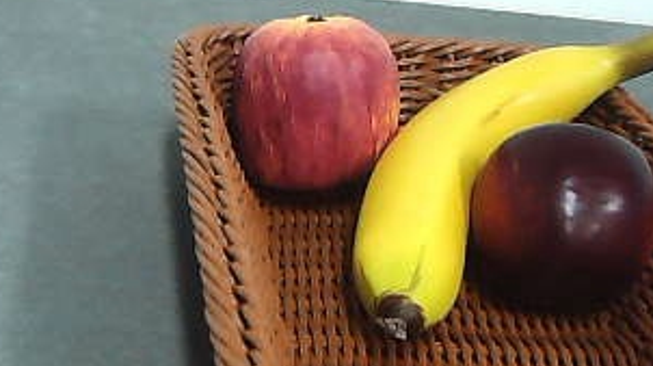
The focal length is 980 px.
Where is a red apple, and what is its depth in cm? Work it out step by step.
Pixel: (316, 105)
Edge pixels: (316, 16), (316, 189)
Apparent size = 189 - 16 = 173 px
Real size: about 6.9 cm
Depth = focal length * real size / apparent size = 980 * 6.9 / 173 = 39.1 cm
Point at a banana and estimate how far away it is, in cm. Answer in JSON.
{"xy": [414, 215], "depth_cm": 33.7}
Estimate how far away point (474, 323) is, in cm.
35.3
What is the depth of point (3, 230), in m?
0.389
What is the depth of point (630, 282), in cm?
34.8
